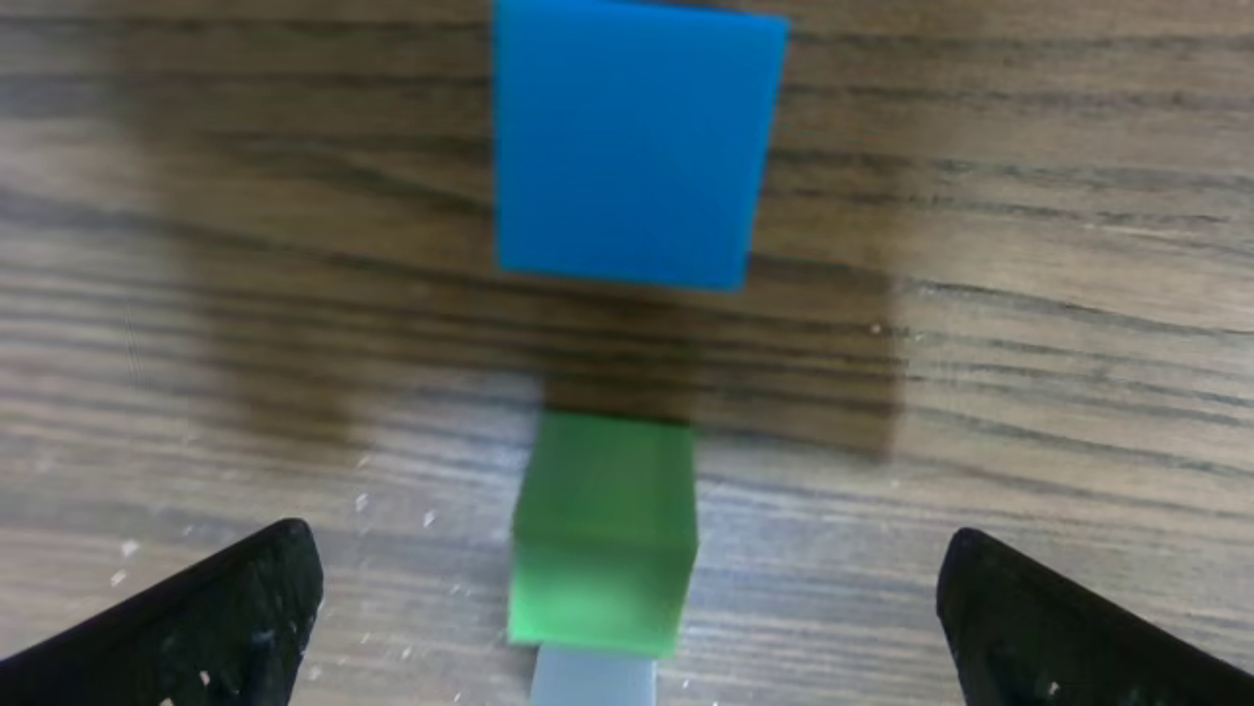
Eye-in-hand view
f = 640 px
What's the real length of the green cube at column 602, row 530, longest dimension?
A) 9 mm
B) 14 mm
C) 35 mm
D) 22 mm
C
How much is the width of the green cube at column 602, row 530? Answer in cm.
2.5 cm
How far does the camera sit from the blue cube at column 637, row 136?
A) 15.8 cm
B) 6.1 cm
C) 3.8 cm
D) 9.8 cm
B
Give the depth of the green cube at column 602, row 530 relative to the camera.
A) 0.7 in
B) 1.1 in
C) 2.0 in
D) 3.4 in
D
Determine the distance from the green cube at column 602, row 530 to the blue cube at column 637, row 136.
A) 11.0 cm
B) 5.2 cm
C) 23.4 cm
B
